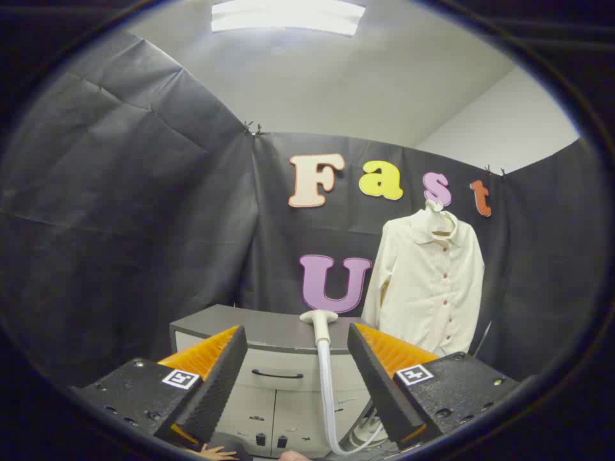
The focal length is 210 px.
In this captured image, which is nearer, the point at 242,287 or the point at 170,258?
the point at 170,258

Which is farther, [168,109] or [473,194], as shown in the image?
[473,194]

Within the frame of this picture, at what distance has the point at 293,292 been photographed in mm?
885

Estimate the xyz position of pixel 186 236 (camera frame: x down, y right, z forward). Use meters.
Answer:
(0.019, -0.394, 0.607)

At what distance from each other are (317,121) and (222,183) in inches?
76.07

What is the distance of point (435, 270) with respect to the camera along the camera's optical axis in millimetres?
564

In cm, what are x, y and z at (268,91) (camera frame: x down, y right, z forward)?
(-166.2, -39.1, 169.4)

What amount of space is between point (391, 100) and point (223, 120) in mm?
1978

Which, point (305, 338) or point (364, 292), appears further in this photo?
point (364, 292)

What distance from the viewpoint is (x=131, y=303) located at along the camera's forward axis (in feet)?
1.306

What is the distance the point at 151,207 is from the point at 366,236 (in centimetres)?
83.5

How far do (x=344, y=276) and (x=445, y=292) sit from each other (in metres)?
0.438

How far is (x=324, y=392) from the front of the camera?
248 mm

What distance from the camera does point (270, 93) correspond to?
171.8cm

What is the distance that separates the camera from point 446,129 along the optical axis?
188.5 centimetres

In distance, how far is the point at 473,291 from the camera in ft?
1.776

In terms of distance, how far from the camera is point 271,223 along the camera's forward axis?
0.927 metres
